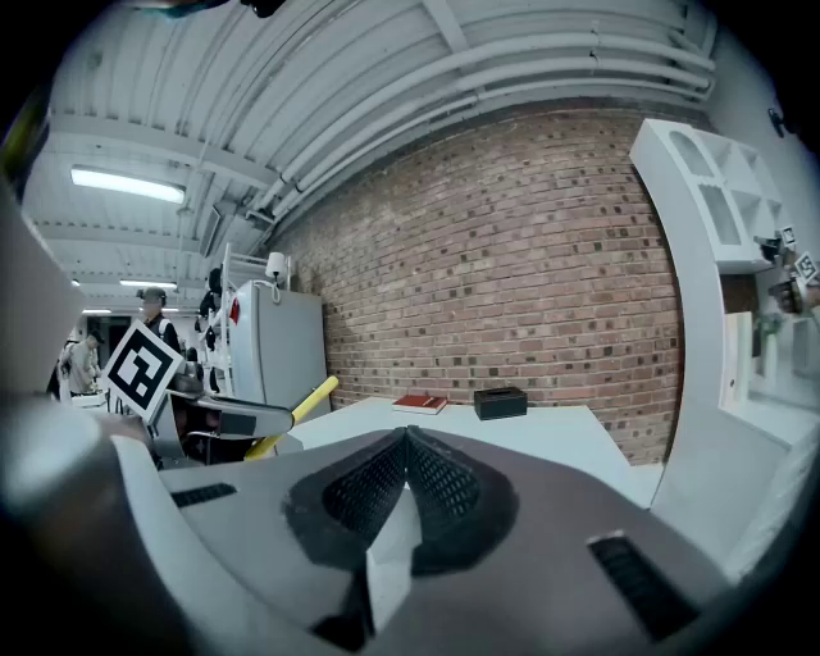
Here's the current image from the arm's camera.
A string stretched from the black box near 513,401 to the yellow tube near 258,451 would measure 31.8 inches.
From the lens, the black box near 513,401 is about 27.6 inches away.
